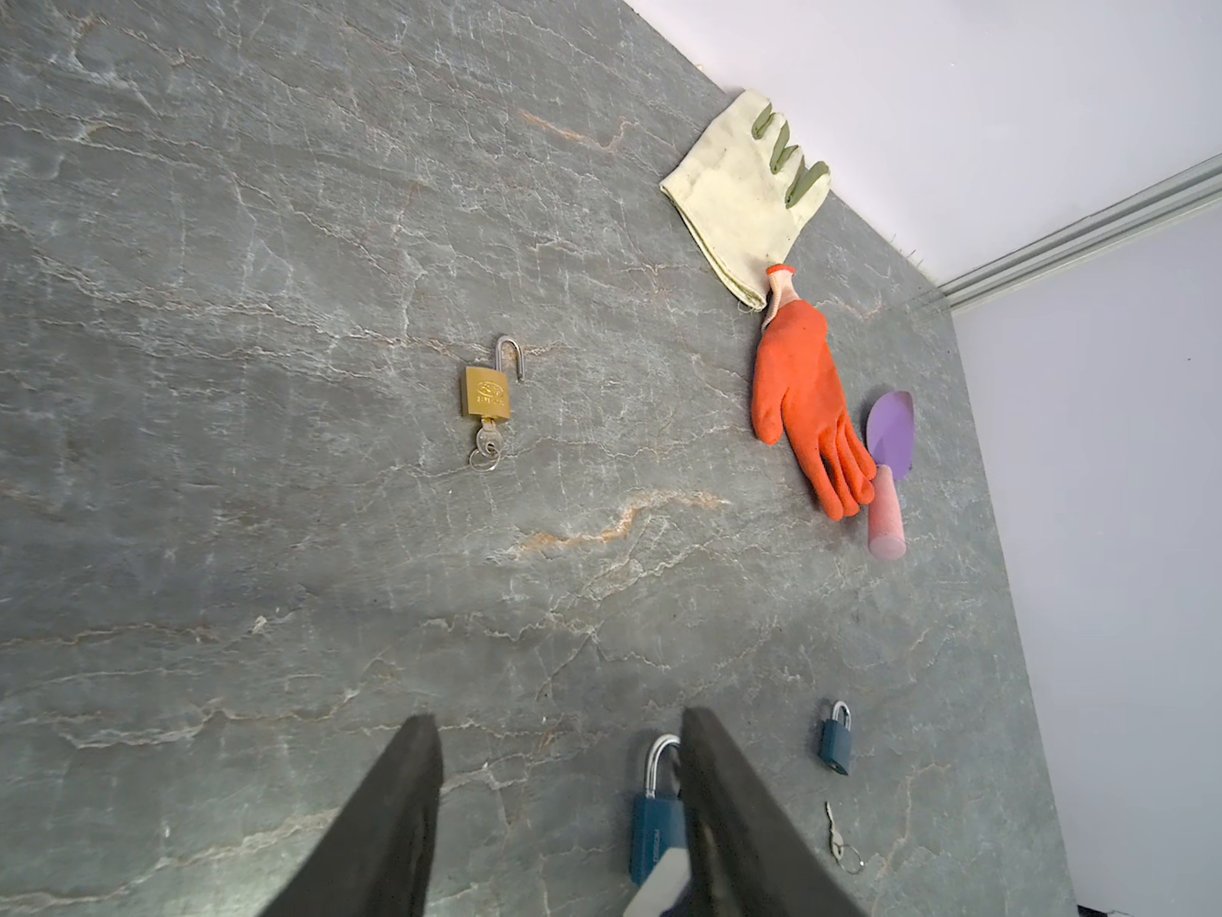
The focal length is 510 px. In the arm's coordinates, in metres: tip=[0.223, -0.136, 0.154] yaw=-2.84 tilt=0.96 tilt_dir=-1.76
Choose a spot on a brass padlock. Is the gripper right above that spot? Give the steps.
Brass padlock: pixel (486, 391)
Spot straight below the gripper: (343, 695)
Offset right in the image ~ 0.051 m
Offset up in the image ~ 0.133 m
Image right, in the arm's axes = (cos(yaw), sin(yaw)) = (cos(-2.84), sin(-2.84)) = (-0.955, -0.297)
Image up, in the arm's axes = (-sin(yaw), cos(yaw)) = (0.297, -0.955)
Move = offset right * image right + offset up * image up = 0.051 * (-0.955, -0.297) + 0.133 * (0.297, -0.955) = (-0.009, -0.142) m
Target = tip + move = (0.223, -0.136) + (-0.009, -0.142) = (0.214, -0.278) m
Distance to move = sqrt((-0.009)**2 + (-0.142)**2) = 0.142 m
Lined up (within 0.02 m)? 0.142 >= 0.02, so no
